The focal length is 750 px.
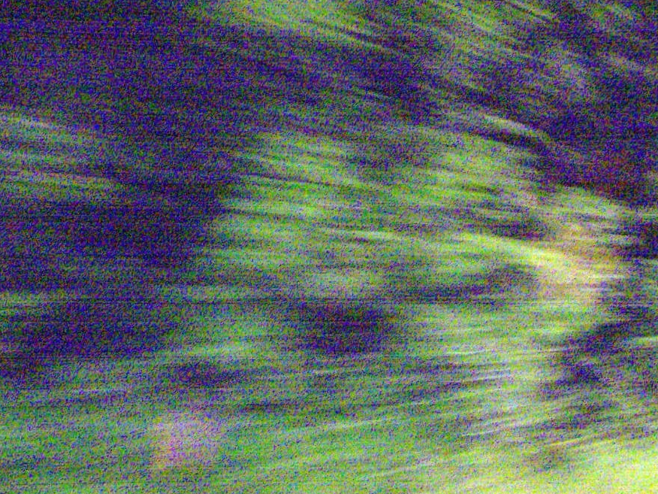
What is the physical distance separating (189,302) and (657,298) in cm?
532

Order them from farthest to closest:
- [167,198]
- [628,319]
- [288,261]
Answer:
[628,319]
[167,198]
[288,261]

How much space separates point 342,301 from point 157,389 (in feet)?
4.37

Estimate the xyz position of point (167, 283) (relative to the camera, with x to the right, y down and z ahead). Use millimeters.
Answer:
(-1227, 268, 5671)

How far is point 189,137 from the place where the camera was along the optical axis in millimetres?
5660

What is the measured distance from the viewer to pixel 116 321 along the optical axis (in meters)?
4.54

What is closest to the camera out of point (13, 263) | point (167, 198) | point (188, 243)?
point (13, 263)

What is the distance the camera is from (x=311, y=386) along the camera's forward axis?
4.88 metres

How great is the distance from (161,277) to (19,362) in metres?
1.27

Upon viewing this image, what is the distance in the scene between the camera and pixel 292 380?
5.09 meters

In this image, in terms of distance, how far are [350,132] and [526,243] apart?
203 cm

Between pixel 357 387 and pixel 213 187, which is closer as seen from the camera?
pixel 357 387

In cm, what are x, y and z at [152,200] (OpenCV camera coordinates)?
(-128, -32, 545)

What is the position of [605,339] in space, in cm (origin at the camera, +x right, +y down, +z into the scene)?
(296, 95, 793)

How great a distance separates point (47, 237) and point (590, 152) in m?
6.27

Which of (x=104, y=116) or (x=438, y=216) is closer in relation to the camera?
(x=104, y=116)

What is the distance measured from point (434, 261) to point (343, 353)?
3.17 feet

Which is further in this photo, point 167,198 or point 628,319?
point 628,319

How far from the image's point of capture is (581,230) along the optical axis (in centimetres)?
738

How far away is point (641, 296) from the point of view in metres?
8.87

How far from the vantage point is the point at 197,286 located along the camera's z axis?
543 centimetres

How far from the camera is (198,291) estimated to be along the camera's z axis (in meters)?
4.99

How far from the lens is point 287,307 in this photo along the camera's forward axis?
194 inches
